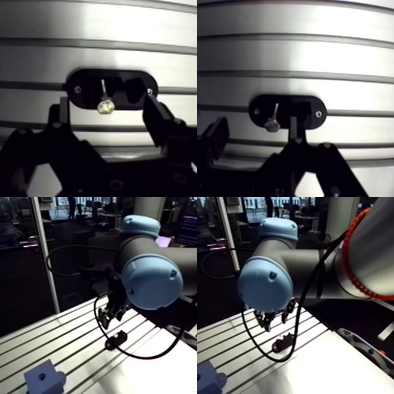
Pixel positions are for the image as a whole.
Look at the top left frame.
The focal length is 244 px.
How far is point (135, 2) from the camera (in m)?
0.257
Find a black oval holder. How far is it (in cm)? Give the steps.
Location: (83, 88)
Edges: (63, 88), (158, 90)
Span in the image = √((158 − 63)² + (90 − 88)²) = 95 px
Real span ≈ 10.8 cm
Depth = focal length × real span ÷ span in the image = 244 × 10.8 ÷ 95 = 27.7 cm
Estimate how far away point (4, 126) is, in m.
0.293
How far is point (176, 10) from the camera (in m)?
0.257
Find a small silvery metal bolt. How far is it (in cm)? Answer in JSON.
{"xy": [104, 99], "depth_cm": 22.9}
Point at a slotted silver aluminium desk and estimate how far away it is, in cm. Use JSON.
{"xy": [51, 15], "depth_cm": 25.6}
